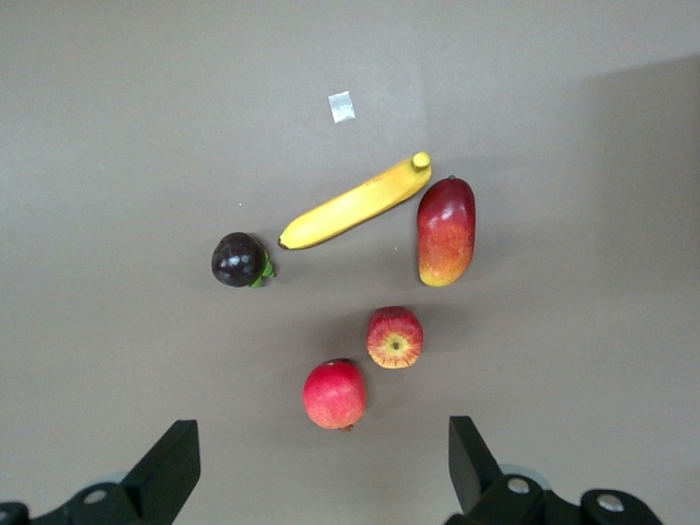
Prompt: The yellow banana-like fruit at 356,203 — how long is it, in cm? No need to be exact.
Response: 19 centimeters

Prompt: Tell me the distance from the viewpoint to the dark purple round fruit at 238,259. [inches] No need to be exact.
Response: 18 inches

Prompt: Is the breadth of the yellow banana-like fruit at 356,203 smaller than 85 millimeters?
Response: yes

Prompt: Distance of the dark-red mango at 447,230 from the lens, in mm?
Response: 442 millimeters

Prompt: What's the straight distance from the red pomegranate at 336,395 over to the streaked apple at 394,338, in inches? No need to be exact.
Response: 4 inches

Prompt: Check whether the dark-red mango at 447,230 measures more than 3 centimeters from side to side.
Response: yes

